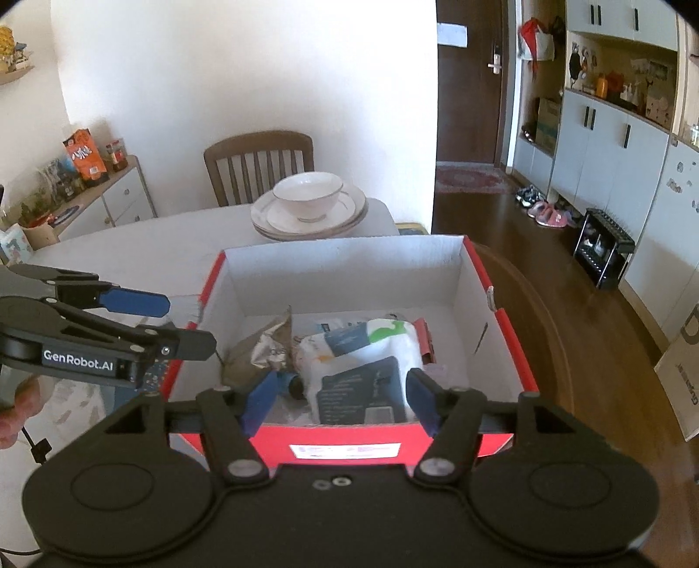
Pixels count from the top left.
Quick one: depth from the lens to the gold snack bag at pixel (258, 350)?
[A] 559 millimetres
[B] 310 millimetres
[B]
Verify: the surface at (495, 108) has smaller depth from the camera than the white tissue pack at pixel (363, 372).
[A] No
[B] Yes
[A]
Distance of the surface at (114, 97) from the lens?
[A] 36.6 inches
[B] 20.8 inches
[A]
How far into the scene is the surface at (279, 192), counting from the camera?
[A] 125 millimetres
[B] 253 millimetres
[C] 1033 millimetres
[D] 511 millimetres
[D]
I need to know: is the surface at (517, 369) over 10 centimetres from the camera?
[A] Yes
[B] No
[A]
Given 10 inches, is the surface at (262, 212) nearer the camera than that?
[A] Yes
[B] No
[B]
